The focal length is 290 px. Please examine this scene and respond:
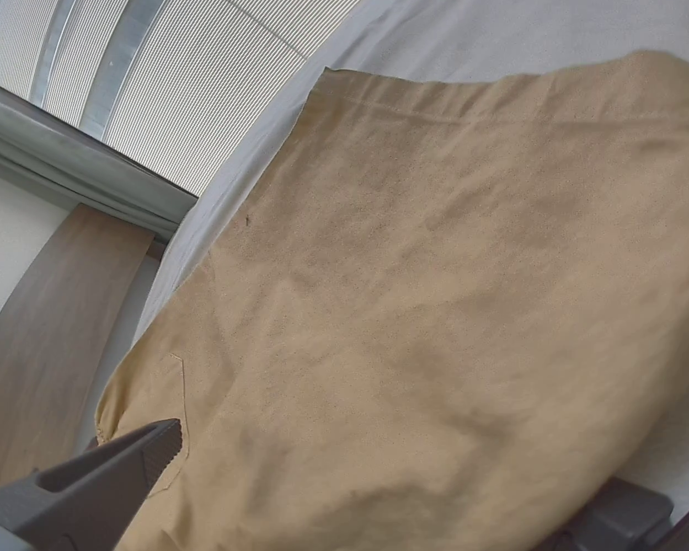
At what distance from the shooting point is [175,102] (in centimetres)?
93.9

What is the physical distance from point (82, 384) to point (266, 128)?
3.062 feet

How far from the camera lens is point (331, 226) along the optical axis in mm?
151

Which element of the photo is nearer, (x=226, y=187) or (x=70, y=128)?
(x=226, y=187)

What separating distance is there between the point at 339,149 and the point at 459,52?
10.9 cm

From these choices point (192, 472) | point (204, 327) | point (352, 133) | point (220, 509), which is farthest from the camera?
point (204, 327)

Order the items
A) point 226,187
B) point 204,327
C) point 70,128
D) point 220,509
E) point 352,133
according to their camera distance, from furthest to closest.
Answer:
point 70,128 → point 226,187 → point 204,327 → point 352,133 → point 220,509

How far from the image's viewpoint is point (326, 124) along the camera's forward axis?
18.3cm

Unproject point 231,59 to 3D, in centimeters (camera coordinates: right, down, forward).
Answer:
(-42.0, -85.0, 90.0)

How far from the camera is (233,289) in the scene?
0.195 metres

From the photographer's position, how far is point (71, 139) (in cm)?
74.9

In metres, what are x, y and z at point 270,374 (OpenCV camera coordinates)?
(-0.033, 0.045, 0.122)

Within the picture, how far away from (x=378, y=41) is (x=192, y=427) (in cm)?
43.6

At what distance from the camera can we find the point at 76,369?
0.643 m

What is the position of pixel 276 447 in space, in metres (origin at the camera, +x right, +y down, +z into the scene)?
(-0.024, 0.064, 0.094)

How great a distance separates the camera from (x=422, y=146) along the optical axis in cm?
12.1

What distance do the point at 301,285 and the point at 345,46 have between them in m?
0.481

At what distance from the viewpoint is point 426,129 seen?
0.398 ft

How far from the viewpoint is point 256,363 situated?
136 mm

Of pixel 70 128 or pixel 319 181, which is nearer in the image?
pixel 319 181

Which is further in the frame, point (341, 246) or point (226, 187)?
point (226, 187)

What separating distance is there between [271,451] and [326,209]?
0.123m

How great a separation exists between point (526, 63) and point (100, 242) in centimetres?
136.2
